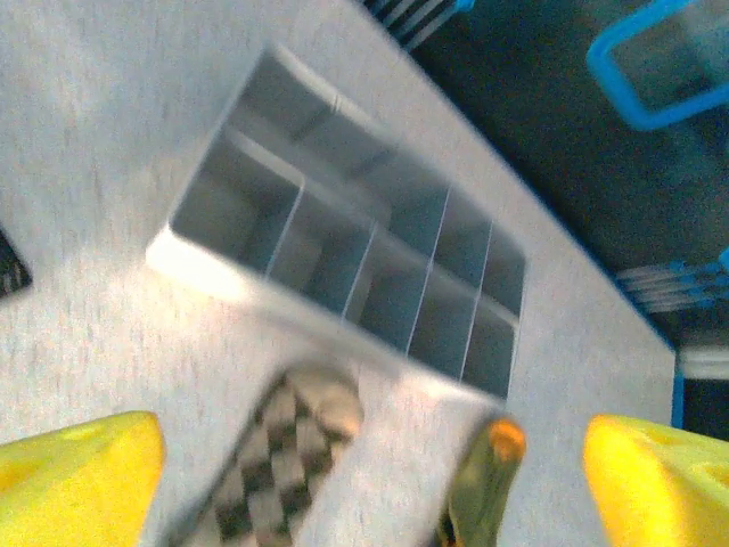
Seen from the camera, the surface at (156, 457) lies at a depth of 9.2 cm.
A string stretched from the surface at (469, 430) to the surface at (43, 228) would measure 41.2 cm.
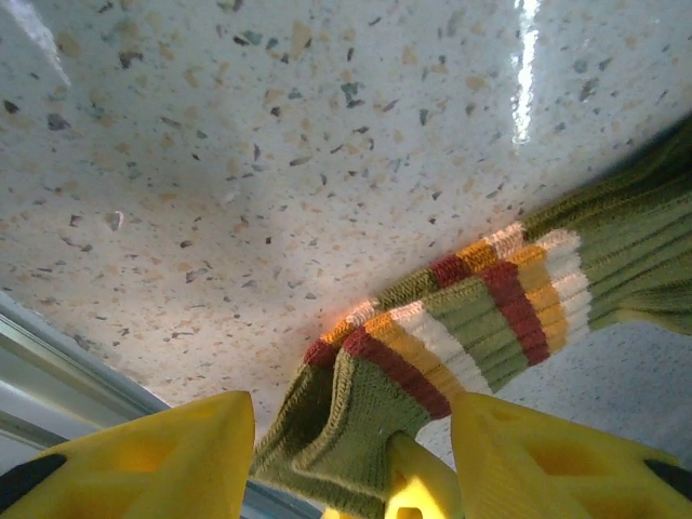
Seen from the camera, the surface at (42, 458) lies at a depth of 6.3 cm.
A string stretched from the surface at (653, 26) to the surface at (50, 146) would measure 12.4 cm.
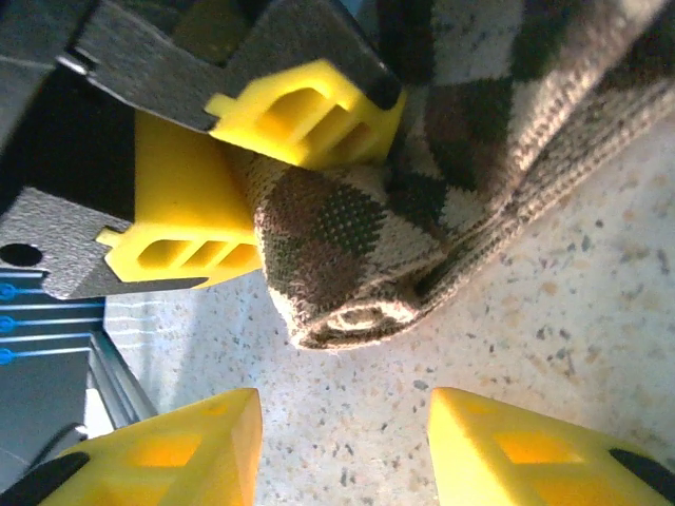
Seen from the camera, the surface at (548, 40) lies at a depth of 6.6 cm.
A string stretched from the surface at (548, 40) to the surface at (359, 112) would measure 3.3 cm.
